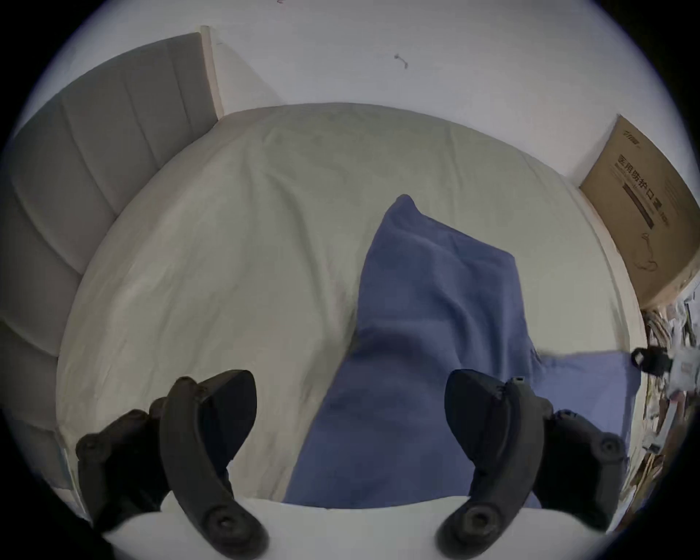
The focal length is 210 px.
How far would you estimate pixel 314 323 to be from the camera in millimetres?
152

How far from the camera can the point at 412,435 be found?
4.37 inches

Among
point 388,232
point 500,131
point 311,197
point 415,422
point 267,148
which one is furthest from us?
point 500,131

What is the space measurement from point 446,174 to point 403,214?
14.1 centimetres

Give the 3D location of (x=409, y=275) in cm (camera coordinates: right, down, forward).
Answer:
(5.1, -0.4, 17.3)

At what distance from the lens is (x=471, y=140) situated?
0.39m

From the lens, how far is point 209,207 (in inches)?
8.49

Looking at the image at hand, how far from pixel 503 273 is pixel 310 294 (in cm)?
19.0

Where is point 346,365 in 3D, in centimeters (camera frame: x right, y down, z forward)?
(-0.3, 5.9, 13.7)

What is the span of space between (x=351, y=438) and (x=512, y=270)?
22.1 cm

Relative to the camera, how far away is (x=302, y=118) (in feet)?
1.26

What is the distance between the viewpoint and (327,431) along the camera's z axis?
0.11 m

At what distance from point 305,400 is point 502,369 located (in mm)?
157

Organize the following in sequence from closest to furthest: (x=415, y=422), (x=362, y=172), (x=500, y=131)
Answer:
(x=415, y=422) → (x=362, y=172) → (x=500, y=131)

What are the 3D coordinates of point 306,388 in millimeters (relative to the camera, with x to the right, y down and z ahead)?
(-30, 74, 129)

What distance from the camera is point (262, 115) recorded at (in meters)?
0.42

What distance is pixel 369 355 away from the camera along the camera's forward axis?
14.1 cm

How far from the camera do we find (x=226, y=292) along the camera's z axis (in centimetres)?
16.0

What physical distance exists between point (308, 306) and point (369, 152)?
265mm

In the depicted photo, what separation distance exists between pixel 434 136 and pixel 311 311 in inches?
17.75

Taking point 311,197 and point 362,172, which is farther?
point 362,172

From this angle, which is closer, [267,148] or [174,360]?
[174,360]

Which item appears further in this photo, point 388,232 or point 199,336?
point 388,232
